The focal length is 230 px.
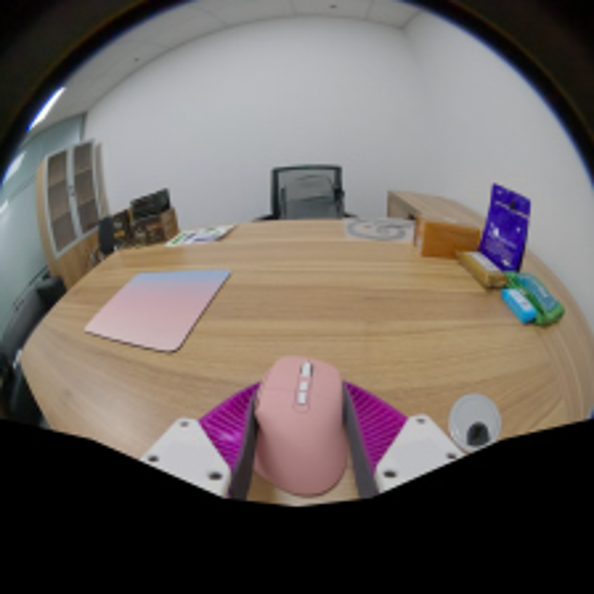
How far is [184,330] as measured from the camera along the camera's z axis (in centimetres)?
27.9

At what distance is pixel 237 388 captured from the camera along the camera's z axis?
8.18 inches

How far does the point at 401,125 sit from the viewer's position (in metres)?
1.249

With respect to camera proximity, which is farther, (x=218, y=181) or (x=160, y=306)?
(x=218, y=181)

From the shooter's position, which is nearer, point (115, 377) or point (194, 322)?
point (115, 377)

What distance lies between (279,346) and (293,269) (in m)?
0.183

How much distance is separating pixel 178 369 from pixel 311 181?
3.965 ft

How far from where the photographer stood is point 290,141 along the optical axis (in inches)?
57.49

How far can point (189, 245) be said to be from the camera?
0.585m

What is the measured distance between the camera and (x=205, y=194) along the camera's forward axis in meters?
1.748

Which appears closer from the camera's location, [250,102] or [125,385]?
[125,385]

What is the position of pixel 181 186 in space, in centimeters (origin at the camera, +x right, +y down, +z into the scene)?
(-103.3, -97.8, 171.6)

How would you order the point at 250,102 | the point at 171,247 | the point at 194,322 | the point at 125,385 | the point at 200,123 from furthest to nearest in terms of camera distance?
the point at 200,123 > the point at 250,102 > the point at 171,247 > the point at 194,322 > the point at 125,385

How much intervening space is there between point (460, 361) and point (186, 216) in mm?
2201

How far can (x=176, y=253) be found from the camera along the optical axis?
54.5 cm

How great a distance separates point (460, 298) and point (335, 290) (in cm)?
20.3

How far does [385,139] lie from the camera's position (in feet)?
4.407

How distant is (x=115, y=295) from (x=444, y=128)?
2162 mm

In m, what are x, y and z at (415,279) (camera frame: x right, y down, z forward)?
(0.195, -0.028, 0.351)

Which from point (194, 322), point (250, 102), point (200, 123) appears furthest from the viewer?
point (200, 123)

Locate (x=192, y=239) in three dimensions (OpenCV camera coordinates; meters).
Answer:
(-0.306, -0.165, 0.615)

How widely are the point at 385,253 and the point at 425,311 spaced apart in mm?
195

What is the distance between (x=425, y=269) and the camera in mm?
381
